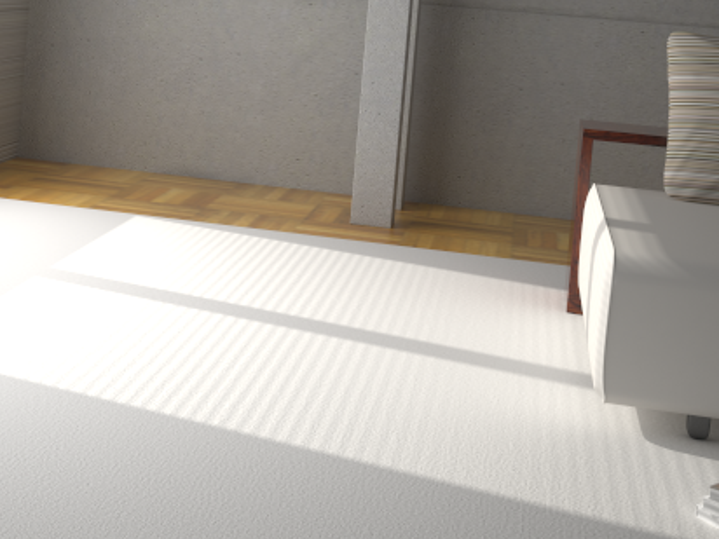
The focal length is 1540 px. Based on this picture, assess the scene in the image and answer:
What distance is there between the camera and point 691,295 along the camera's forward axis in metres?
4.54

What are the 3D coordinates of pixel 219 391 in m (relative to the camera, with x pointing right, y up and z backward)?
(-0.41, -0.36, -4.62)

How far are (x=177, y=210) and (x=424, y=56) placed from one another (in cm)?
175

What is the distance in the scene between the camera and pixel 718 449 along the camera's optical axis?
4637 millimetres

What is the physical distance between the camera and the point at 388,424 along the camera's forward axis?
4.50 meters

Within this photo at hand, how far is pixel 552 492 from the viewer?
4089 millimetres

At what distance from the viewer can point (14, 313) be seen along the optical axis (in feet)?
17.2

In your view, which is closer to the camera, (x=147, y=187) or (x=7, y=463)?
(x=7, y=463)

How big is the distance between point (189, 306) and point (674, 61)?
2050mm

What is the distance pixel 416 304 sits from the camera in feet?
19.9

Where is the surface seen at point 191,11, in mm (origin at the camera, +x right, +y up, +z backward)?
(-932, 1435, -8550)

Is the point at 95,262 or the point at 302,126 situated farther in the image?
the point at 302,126

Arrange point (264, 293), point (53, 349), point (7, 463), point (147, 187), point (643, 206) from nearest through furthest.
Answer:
point (7, 463)
point (53, 349)
point (643, 206)
point (264, 293)
point (147, 187)

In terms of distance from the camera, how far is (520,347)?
556cm

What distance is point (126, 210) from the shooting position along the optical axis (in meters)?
7.45

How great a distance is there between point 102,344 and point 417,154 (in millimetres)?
3861

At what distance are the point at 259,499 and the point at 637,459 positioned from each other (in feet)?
3.90

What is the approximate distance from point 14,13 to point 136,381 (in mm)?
4362

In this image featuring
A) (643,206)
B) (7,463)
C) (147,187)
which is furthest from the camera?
(147,187)

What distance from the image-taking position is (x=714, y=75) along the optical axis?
231 inches

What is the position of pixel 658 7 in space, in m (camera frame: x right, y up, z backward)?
(1.57, 1.38, -8.28)

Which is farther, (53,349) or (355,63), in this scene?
(355,63)

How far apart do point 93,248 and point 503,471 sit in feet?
9.05
